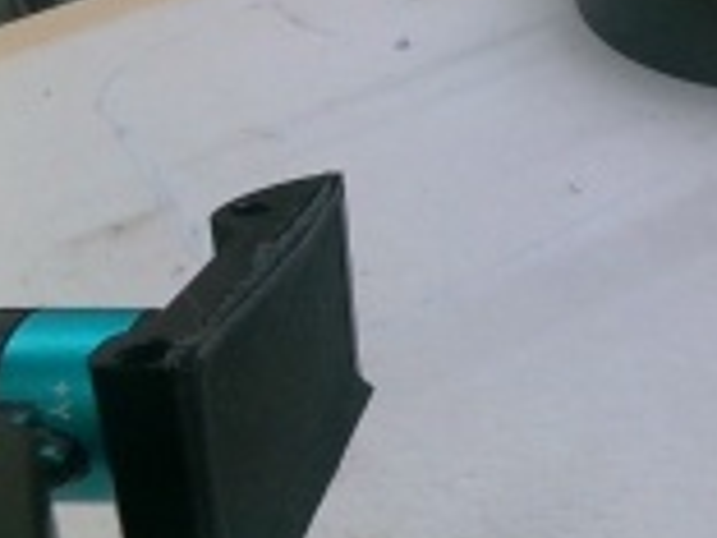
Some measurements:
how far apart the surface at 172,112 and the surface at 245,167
4.6 centimeters.
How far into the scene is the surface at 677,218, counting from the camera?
24.3 centimeters.
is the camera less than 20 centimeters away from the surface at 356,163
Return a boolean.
False
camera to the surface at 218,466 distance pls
7.9 centimeters.
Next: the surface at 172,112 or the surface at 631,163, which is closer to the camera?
The surface at 631,163.
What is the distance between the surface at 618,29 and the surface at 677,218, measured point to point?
8.1 centimeters.
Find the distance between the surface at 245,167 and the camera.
30.2 centimeters.
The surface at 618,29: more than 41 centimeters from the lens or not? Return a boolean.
False
